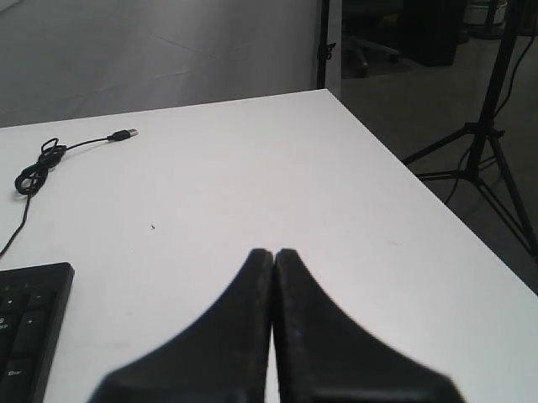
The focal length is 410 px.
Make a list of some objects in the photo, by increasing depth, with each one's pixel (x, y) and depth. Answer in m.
- black keyboard: [34, 300], 0.310 m
- black tripod stand: [324, 49], 1.088 m
- black tripod stand: [483, 131], 1.235 m

